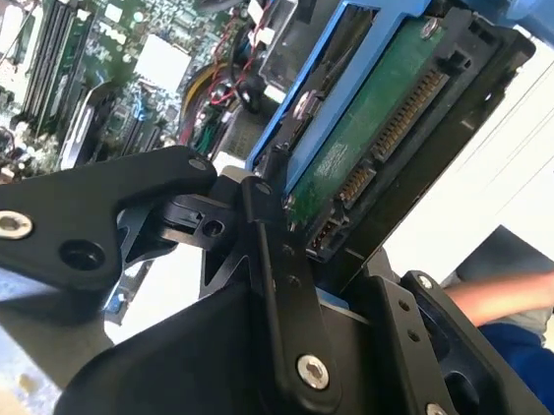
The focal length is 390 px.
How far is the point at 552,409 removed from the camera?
68.3 centimetres

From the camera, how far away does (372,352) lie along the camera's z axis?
0.280ft

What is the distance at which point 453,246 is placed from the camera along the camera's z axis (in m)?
0.520

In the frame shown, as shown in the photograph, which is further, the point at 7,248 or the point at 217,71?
the point at 217,71

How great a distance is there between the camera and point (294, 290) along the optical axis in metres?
0.078

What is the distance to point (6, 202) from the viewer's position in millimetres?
67

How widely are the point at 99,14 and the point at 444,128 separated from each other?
392 mm

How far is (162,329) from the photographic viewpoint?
0.066m

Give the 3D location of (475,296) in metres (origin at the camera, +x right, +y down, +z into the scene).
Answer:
(0.374, 0.167, 0.713)

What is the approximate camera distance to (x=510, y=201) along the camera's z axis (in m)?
0.483

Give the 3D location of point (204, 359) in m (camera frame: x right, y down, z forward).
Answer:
(-0.012, 0.025, 0.064)

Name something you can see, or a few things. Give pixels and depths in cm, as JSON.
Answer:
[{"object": "disk", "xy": [384, 126], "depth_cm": 9.5}]

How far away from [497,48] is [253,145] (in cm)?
24.7

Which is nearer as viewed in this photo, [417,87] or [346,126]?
[417,87]

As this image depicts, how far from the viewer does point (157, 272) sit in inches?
13.44

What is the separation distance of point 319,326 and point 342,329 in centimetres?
1.7

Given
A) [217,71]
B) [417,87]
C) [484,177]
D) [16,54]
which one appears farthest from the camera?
[484,177]

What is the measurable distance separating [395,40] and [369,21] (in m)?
0.028
